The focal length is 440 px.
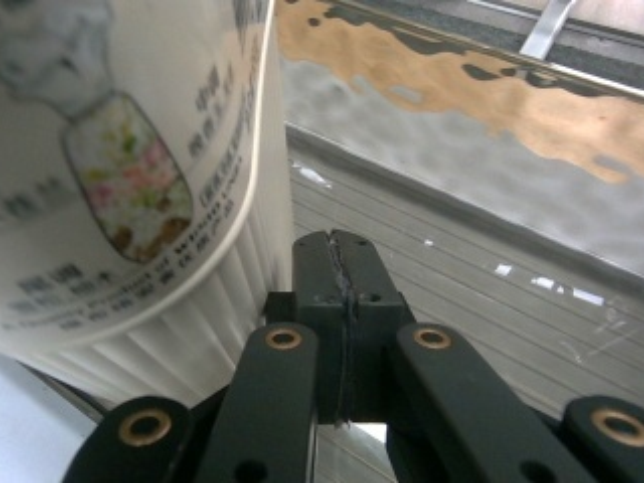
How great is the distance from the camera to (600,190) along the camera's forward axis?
16.8 centimetres

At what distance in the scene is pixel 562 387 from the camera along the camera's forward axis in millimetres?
165

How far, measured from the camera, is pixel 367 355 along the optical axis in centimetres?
8.0

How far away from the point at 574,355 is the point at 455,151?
0.091 metres

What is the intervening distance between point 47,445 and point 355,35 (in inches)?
7.47

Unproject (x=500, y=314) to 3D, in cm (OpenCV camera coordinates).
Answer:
(7.0, 2.9, 17.9)

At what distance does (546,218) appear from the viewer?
19.1 centimetres

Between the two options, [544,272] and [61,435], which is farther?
[544,272]

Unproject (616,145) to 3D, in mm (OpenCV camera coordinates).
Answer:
(99, -32, 153)

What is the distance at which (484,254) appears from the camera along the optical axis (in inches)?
7.58

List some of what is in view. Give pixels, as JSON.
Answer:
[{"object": "cream bottle", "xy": [55, 172]}]

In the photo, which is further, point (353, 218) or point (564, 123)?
point (353, 218)

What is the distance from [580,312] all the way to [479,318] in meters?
0.040

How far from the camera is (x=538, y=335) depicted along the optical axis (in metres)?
0.175

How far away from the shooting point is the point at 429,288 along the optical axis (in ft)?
0.604

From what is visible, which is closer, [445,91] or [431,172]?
[445,91]

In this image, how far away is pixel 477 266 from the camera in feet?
0.622

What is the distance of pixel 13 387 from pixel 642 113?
0.785 feet
